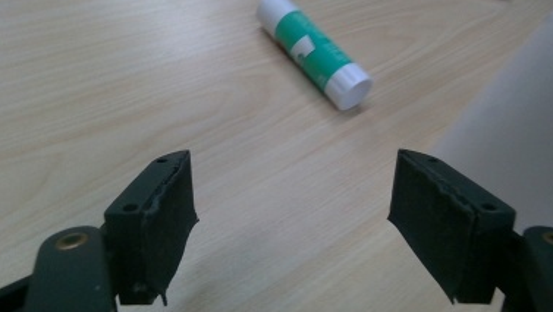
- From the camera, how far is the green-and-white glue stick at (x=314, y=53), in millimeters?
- 194 millimeters.
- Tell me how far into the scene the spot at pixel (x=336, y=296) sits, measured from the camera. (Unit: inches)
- 5.5 inches.
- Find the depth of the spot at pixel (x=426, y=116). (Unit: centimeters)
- 21.1 centimeters.
